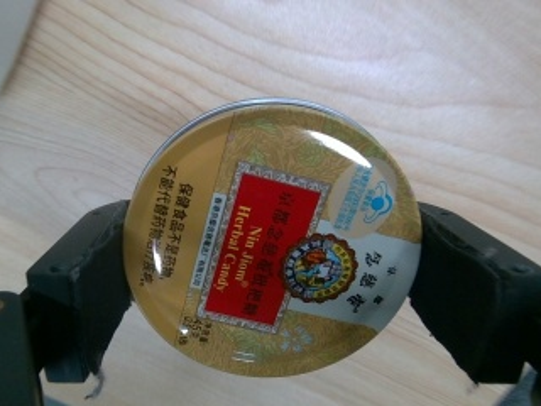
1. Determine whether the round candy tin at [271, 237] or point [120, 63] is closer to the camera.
The round candy tin at [271, 237] is closer.
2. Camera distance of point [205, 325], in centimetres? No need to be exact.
Roughly 9 centimetres from the viewpoint.
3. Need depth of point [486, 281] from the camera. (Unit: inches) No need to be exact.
3 inches.
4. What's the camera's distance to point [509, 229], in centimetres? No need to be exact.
I'd estimate 19 centimetres.
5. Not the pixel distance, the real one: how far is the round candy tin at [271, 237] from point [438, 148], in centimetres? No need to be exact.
I get 12 centimetres.
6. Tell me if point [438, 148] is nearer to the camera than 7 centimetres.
No.
